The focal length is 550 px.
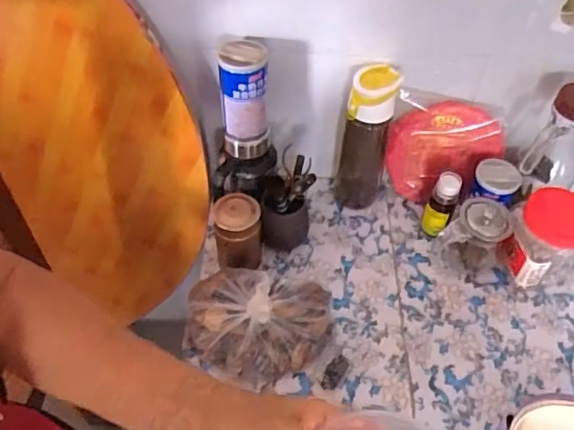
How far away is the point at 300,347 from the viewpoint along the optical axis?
73.3 cm

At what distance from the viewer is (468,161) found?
2.843 feet

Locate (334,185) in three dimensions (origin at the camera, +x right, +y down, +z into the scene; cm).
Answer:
(8.3, -5.3, 96.2)

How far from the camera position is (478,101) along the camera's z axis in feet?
2.72

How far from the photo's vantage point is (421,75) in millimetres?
810

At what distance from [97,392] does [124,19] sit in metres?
0.49

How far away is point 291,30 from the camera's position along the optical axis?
75.9 cm

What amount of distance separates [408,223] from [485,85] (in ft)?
0.82

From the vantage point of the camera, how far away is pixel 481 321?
80.4 centimetres

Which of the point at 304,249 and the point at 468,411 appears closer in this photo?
the point at 468,411

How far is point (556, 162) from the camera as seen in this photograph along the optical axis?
80.4 centimetres

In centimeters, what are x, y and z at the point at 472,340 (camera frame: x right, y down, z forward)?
(26.3, 17.7, 78.1)

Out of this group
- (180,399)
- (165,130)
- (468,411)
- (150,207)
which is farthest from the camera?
(150,207)

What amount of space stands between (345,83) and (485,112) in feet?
0.72

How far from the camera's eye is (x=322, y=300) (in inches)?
29.72

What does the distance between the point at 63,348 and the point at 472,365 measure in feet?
1.84

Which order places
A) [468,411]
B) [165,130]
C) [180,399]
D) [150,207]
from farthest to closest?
1. [150,207]
2. [165,130]
3. [468,411]
4. [180,399]

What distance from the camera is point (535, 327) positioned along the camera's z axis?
2.609 ft

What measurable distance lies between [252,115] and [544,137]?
1.364ft

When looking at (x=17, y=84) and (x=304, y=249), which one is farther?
(x=304, y=249)

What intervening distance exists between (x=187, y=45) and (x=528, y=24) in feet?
1.56

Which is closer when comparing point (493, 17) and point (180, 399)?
point (180, 399)

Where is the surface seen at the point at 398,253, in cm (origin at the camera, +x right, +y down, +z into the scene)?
(17.8, 6.0, 87.5)
